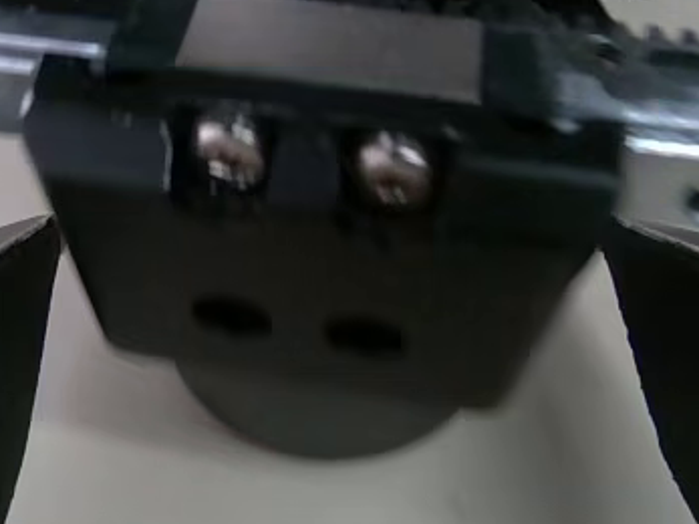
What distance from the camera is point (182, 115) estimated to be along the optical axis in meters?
0.06

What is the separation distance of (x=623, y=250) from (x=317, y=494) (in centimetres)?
4.6

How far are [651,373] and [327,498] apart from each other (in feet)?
0.13

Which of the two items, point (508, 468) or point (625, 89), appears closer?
point (625, 89)

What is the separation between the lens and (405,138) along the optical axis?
5.7 centimetres

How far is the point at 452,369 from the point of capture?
7.3cm

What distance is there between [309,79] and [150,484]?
0.06 metres

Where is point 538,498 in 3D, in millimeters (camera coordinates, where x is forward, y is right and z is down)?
(99, 22, 28)

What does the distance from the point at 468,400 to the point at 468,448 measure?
27 mm

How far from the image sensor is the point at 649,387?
9.1cm

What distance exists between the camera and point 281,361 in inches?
2.99

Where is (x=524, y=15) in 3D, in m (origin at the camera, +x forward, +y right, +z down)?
(0.074, 0.016, -0.023)

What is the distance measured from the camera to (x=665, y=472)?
9.9cm

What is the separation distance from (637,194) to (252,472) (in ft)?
0.19

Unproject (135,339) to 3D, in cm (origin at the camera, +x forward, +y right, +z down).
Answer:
(7.4, -2.0, 0.7)

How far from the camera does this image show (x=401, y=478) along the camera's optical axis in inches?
3.96

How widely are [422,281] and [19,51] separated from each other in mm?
38

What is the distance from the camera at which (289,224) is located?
0.06 m

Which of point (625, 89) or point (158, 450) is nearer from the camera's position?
point (625, 89)

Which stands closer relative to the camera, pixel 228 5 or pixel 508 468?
pixel 228 5

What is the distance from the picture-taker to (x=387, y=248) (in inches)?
2.47
